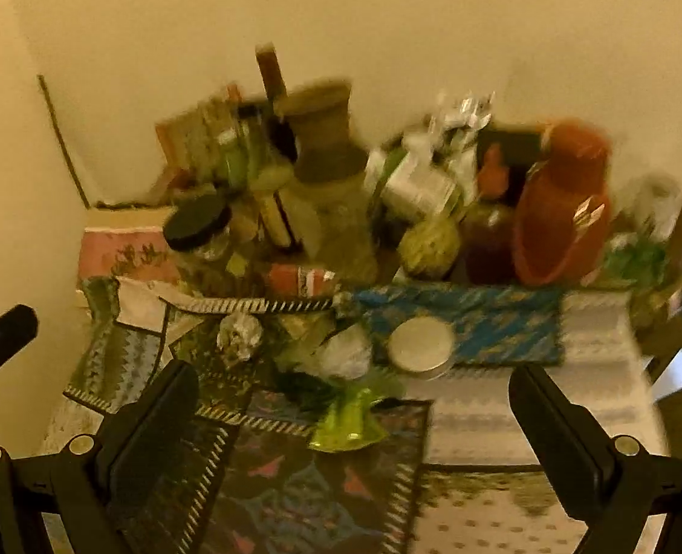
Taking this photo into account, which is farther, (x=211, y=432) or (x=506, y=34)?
(x=506, y=34)

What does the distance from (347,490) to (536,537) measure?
17.7cm

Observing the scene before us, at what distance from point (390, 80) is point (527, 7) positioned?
0.863 feet

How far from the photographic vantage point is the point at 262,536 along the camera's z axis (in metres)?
0.28

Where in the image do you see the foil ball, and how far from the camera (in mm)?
[241,337], 407 mm

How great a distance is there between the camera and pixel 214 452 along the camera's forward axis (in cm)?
35.7

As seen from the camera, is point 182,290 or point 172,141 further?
point 172,141

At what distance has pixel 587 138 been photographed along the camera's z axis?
0.27 meters

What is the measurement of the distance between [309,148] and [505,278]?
263 mm

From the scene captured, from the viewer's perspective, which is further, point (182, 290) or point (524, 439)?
point (182, 290)

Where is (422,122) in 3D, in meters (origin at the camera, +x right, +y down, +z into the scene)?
(0.139, -0.265, 0.589)

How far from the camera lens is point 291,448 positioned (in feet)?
1.13

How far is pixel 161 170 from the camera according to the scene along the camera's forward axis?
2.563 feet

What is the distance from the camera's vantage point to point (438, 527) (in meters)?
0.26

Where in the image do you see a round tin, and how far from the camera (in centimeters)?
(421, 346), 37.3 centimeters

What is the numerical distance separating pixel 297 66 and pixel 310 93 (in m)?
0.26

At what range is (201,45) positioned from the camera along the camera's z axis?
54.8cm

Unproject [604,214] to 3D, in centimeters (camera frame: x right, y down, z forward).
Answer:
(25.8, -5.9, 29.3)

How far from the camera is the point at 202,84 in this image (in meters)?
0.61
